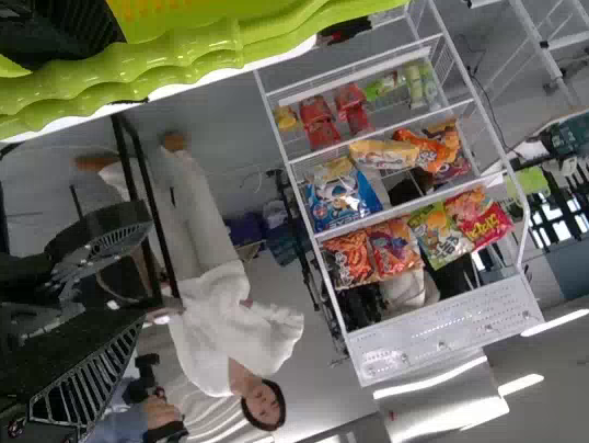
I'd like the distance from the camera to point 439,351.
Point 439,351 appears at a camera distance of 155.7 cm.

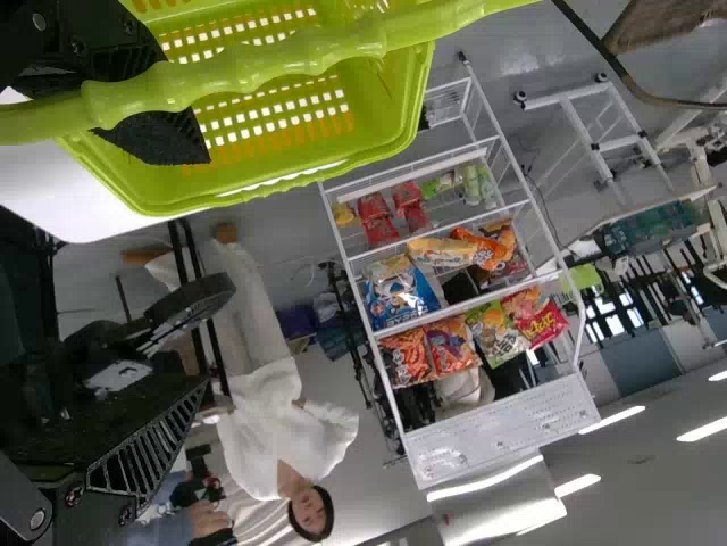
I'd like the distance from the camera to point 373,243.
Point 373,243 appears at a camera distance of 169.3 cm.

